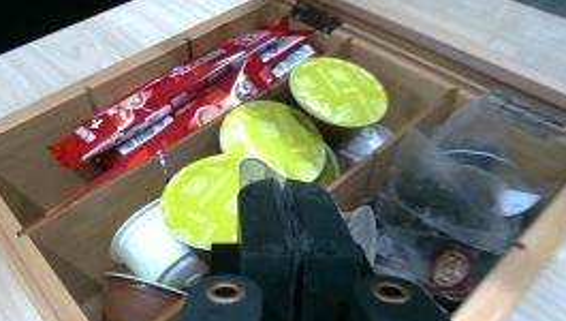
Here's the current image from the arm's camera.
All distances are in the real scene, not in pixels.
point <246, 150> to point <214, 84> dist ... 0.05 metres
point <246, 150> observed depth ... 0.22 metres
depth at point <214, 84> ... 0.25 metres
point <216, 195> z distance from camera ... 0.19 metres
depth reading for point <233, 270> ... 0.09 metres
